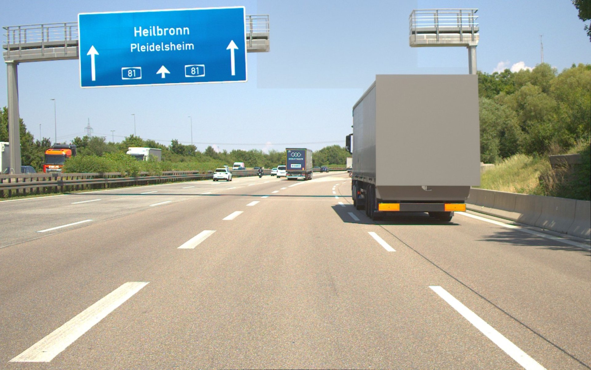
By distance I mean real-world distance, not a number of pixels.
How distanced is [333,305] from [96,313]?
2.66 m

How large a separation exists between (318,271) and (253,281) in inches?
70.8

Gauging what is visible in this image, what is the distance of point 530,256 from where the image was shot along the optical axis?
1890cm

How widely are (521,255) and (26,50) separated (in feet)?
143

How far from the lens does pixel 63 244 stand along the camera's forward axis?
20.8m

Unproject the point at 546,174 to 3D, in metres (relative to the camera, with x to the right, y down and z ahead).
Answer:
(9.45, -0.23, 39.44)

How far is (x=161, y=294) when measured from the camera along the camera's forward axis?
42.0ft

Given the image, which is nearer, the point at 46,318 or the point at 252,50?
the point at 46,318

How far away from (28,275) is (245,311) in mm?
4695

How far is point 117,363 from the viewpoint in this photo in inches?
326

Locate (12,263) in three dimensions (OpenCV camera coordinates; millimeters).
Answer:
(-4352, 1264, 16308)

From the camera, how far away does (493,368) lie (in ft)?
27.0

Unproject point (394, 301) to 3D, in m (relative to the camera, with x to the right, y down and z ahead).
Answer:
(1.18, 1.40, 12.39)

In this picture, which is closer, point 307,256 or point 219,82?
point 307,256

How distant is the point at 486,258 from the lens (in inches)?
716

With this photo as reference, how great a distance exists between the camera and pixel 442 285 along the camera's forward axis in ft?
46.1

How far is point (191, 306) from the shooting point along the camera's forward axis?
11.7 metres

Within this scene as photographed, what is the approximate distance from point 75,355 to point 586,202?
18.7 metres

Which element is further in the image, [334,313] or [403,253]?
[403,253]

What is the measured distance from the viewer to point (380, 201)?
32279 millimetres

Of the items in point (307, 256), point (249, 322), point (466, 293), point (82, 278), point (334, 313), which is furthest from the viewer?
point (307, 256)

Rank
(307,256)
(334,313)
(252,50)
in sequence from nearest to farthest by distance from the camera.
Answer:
(334,313), (307,256), (252,50)

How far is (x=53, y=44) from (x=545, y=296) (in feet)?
157
